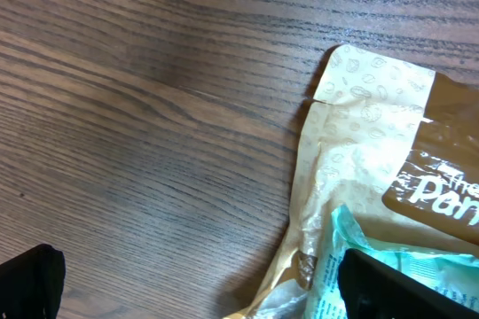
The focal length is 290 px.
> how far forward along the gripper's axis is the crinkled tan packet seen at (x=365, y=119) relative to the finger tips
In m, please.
0.067 m or so.
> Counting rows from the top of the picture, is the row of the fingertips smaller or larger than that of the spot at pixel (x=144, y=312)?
The row number is smaller for the fingertips.
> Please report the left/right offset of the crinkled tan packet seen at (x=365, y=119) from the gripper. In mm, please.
Probably 84 mm to the right.
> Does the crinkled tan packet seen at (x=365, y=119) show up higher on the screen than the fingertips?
Yes.
